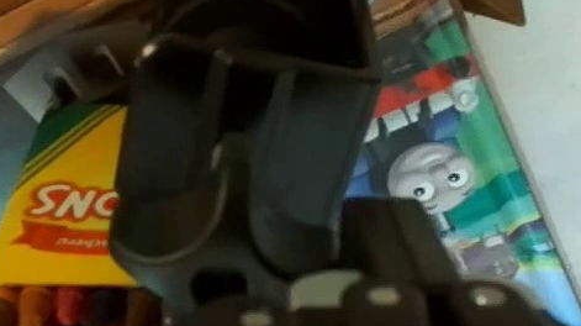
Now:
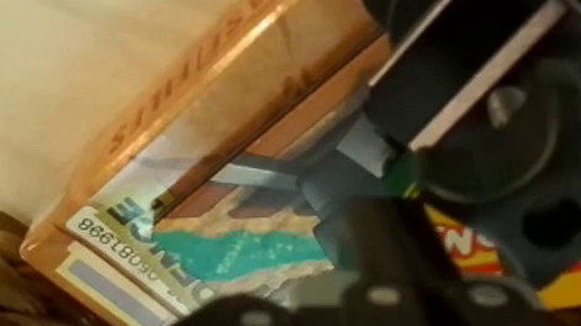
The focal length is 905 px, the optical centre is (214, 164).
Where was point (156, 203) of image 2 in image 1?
out of view
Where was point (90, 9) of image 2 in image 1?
out of view
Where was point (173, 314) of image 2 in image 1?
out of view
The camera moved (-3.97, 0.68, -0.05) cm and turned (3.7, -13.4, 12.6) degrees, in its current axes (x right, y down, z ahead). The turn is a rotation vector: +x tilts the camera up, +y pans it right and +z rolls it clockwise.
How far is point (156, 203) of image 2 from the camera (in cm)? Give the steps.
Same point in image 1: out of view, so can't triangulate
Depth: about 31.6 cm
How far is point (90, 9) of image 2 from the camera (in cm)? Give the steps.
Same point in image 1: out of view, so can't triangulate
Depth: about 33.7 cm
